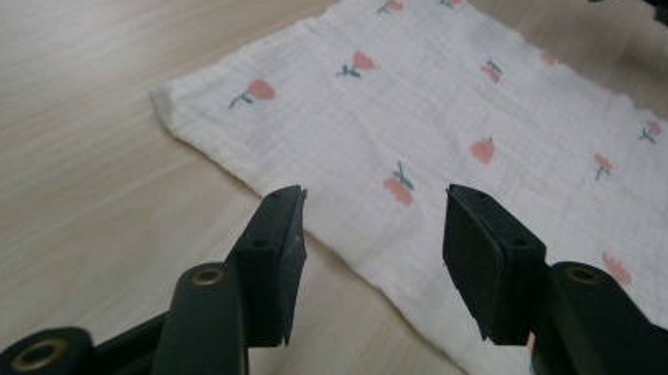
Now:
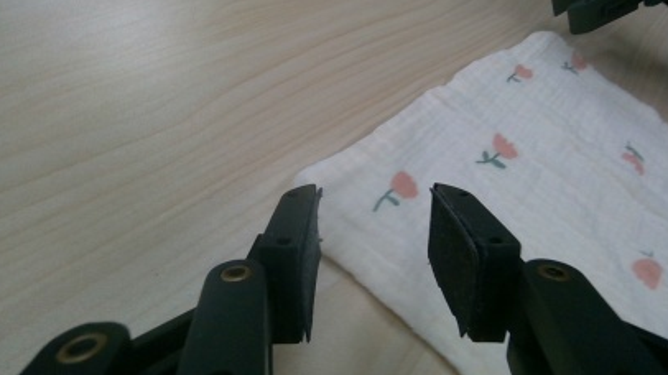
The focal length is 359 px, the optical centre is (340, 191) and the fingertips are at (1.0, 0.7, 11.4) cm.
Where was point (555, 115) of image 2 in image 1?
[419, 38]
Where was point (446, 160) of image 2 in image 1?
[307, 73]
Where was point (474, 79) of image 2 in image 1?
[345, 11]
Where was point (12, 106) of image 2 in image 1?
out of view
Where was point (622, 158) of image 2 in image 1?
[480, 70]
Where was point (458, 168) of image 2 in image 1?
[316, 78]
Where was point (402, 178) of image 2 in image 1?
[259, 84]
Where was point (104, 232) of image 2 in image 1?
out of view
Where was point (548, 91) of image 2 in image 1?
[417, 20]
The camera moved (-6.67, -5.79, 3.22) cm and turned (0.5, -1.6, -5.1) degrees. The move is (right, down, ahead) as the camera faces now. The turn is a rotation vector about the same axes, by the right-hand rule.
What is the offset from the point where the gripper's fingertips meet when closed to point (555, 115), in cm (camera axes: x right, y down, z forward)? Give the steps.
Match in image 1: (419, 38)
Lens distortion: small
Without the rotation = (419, 38) rotated by (-0.5, 1.6, 5.1) degrees = (443, 49)
Disparity in x = 443 - 555 = -112 px
Pixels from centre = 443 - 340 = 103 px
Depth = (focal length * move right - pixels from centre * move ahead) / disparity = (359 * (-6.67) - 103 * 3.22) / (-112) = (-2394.53 - 331.66) / (-112) = -2726.19 / (-112) = 24.3 cm
Right of the camera ~ 14.7 cm
Down from the camera ~ -5.2 cm
Offset = (right, down, depth) - fingertips = (14.7, -5.2, 24.3) - (1.0, 0.7, 11.4) = (13.7, -5.9, 12.9) cm
Would closing now pinch that exact spot? no
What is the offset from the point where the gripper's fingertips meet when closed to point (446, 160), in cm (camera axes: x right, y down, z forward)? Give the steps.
Match in image 1: (307, 73)
Lens distortion: small
Without the rotation = (307, 73) rotated by (-0.5, 1.6, 5.1) degrees = (328, 75)
Disparity in x = 328 - 446 = -118 px
Pixels from centre = 328 - 340 = -12 px
Depth = (focal length * move right - pixels from centre * move ahead) / disparity = (359 * (-6.67) - (-12) * 3.22) / (-118) = (-2394.53 - (-38.64)) / (-118) = -2355.89 / (-118) = 20.0 cm
Right of the camera = (x - centre x) * depth / focal length = (446 - 340) * 20.0 / 359 = 5.9 cm
Down from the camera = (y - centre y) * depth / focal length = (160 - 191) * 20.0 / 359 = -1.7 cm
Offset = (right, down, depth) - fingertips = (5.9, -1.7, 20.0) - (1.0, 0.7, 11.4) = (4.9, -2.4, 8.6) cm
Would closing now pinch that exact spot? no
